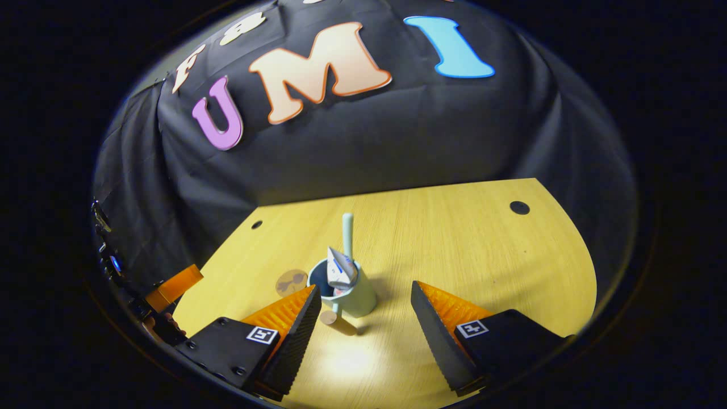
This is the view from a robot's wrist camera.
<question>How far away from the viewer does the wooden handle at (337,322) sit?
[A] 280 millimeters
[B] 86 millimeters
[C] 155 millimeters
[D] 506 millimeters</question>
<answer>C</answer>
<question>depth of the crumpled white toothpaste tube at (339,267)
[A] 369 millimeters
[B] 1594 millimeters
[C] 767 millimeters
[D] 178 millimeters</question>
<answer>D</answer>
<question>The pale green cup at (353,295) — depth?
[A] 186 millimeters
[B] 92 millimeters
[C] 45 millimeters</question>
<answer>A</answer>
